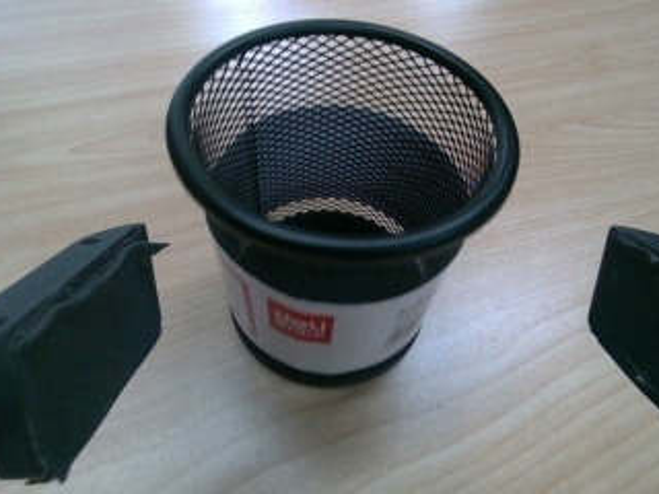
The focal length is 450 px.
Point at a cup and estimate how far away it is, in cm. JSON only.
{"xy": [344, 138], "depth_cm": 17.2}
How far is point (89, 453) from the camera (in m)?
0.154
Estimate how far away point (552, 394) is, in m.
0.179
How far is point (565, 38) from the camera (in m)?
0.336
